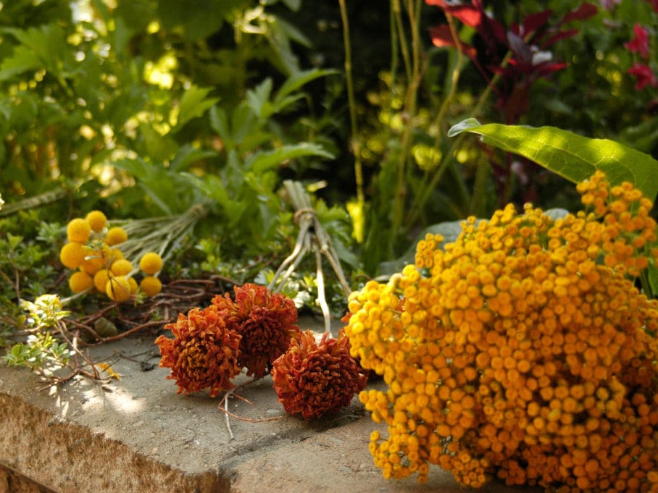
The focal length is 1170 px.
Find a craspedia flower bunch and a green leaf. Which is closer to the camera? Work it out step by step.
Craspedia flower bunch: pixel (106, 260), depth ≈ 93.3 cm
Green leaf: pixel (284, 155), depth ≈ 109.5 cm
Comparison: 93.3 < 109.5
Closer to the camera: craspedia flower bunch
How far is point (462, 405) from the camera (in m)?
0.71
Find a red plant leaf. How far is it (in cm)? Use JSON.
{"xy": [448, 40], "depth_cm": 110.6}
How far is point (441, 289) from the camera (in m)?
0.71
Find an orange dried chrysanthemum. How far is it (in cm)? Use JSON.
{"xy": [317, 376], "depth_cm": 78.6}
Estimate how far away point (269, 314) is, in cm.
83.7
